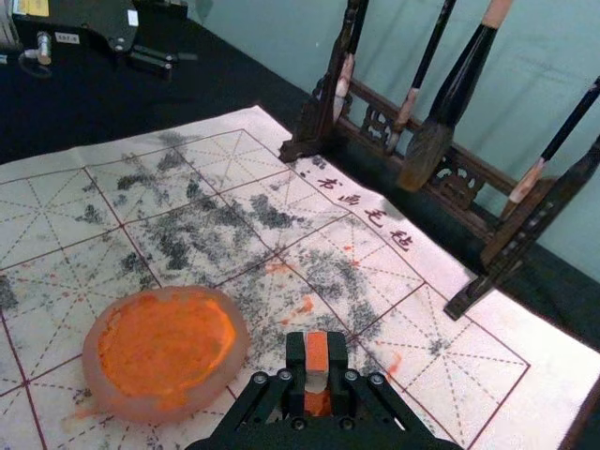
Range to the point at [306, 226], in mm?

around 364 millimetres

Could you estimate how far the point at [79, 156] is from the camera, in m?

around 0.389 metres

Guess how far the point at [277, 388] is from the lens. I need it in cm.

around 13.8 centimetres

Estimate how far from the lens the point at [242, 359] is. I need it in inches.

around 9.5 inches

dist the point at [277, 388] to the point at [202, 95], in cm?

around 48.6 centimetres

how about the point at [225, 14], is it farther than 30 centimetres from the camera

yes

